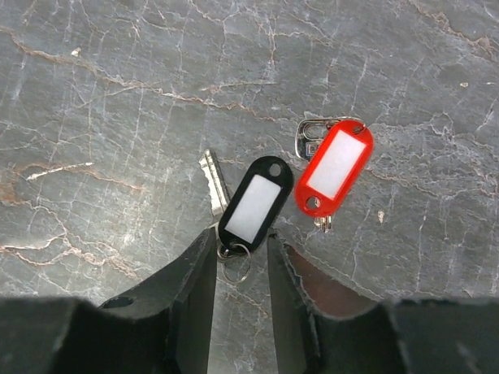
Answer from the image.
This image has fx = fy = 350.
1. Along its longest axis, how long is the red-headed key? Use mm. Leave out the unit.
49
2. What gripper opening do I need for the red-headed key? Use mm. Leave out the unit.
21
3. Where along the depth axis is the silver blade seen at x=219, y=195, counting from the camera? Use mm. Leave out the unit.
166
